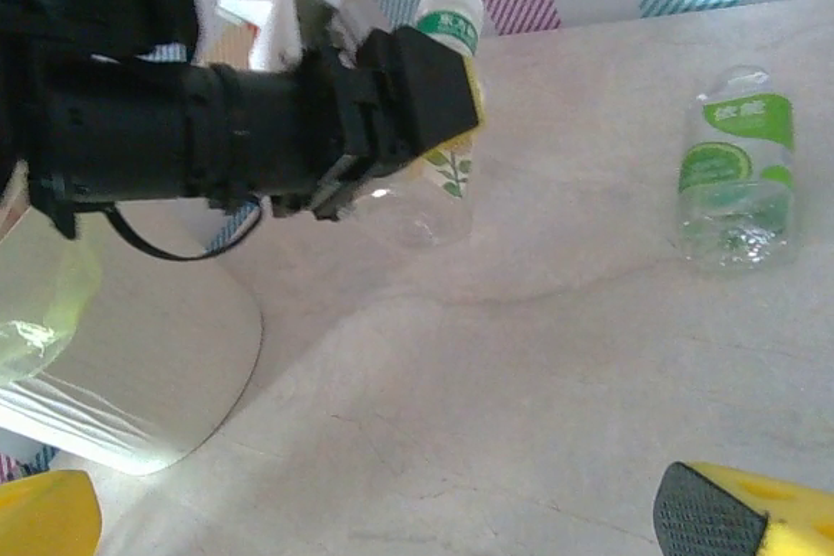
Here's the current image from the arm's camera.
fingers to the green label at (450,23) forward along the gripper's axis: 25.3 cm
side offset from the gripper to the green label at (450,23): Right by 4.0 cm
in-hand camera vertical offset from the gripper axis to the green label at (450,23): Up by 6.5 cm
